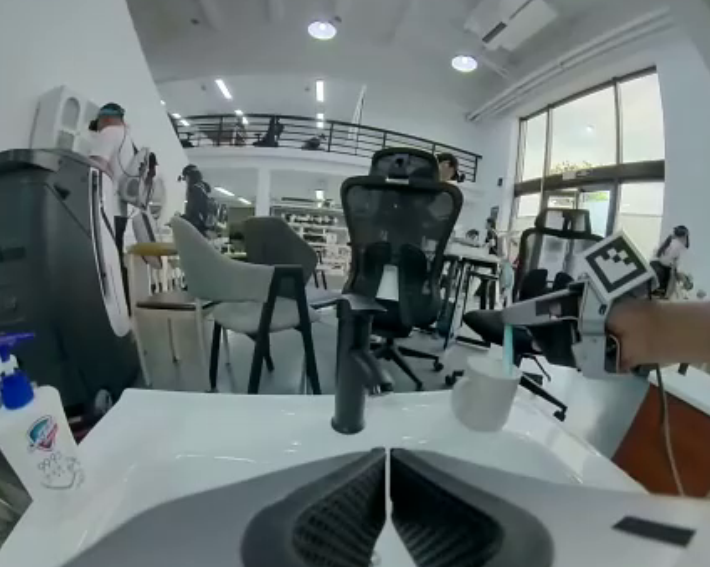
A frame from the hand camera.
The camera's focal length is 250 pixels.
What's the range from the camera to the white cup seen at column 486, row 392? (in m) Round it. roughly 0.3 m
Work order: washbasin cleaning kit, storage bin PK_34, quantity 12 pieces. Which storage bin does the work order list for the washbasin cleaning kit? The work order lists storage bin PK_34.
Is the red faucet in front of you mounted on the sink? The faucet mounted on the sink is black, not red.
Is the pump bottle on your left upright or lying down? Upright
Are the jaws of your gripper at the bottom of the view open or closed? My gripper's jaws are closed, or very nearly so.
